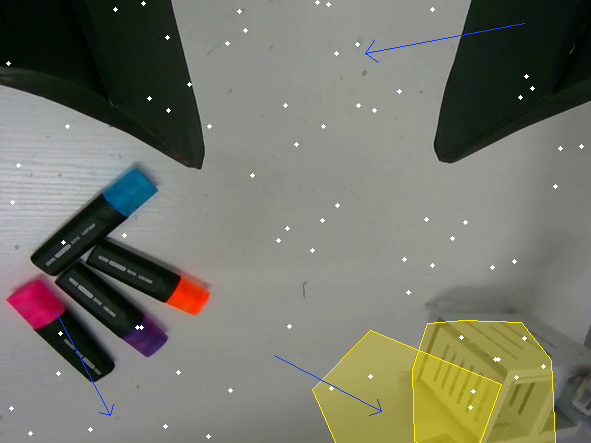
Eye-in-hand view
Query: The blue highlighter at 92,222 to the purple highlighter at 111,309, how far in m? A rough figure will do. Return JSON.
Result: {"value_m": 0.08}
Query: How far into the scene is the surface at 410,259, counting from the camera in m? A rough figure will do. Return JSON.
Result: {"value_m": 0.47}
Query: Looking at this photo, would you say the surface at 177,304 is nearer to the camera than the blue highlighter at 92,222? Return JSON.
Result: {"value": false}
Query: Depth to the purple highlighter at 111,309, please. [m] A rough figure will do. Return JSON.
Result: {"value_m": 0.34}
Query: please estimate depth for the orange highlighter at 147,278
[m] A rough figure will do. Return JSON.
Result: {"value_m": 0.35}
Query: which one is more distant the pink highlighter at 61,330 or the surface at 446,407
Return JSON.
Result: {"value": "surface at 446,407"}
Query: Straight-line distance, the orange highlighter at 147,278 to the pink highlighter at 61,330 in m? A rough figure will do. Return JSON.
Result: {"value_m": 0.08}
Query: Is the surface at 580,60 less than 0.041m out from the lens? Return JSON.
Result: {"value": false}
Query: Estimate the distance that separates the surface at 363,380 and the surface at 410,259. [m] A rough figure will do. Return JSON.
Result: {"value_m": 0.16}
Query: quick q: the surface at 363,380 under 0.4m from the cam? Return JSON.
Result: {"value": false}
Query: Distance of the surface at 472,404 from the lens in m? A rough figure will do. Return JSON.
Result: {"value_m": 0.44}
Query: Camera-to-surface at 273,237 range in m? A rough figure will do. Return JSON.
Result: {"value_m": 0.40}
